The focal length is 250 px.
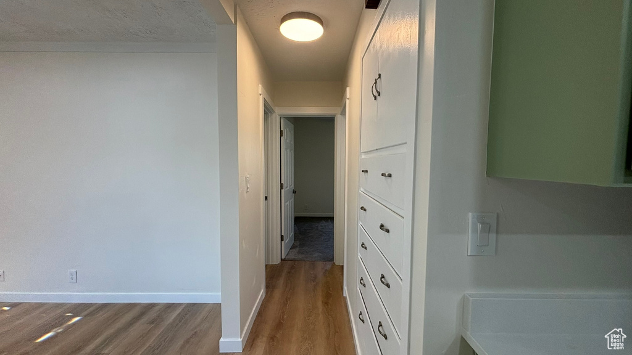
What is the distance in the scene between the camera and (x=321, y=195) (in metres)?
6.01

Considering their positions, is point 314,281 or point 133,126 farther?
point 314,281

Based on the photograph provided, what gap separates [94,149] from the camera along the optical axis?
2215mm

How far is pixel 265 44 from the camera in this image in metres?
2.19

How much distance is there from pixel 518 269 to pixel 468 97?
0.48m

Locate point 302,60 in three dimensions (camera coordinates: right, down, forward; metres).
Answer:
(-0.13, -1.18, 2.49)

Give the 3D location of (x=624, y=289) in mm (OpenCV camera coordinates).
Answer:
(840, 306, 672)

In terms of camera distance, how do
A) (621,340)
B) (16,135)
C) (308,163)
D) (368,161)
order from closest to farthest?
(621,340)
(368,161)
(16,135)
(308,163)

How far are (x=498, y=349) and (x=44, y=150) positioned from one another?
132 inches

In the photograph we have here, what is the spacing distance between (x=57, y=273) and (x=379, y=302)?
2971 millimetres

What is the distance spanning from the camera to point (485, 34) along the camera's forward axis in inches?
24.9

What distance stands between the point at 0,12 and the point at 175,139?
1.32 meters

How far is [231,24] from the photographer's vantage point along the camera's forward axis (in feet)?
5.11

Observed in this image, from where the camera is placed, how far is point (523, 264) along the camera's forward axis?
2.20 feet

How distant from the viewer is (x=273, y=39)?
6.86 ft

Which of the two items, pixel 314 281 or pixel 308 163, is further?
pixel 308 163

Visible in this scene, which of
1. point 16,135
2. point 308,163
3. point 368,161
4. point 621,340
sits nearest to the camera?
point 621,340

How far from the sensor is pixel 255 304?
215cm

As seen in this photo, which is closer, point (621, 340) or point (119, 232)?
point (621, 340)

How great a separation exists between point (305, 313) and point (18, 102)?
3137mm

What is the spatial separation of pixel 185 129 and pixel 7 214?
5.89 ft

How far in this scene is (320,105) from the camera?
3.10 meters

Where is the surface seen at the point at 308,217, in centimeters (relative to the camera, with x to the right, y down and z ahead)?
(-17, 97, 595)
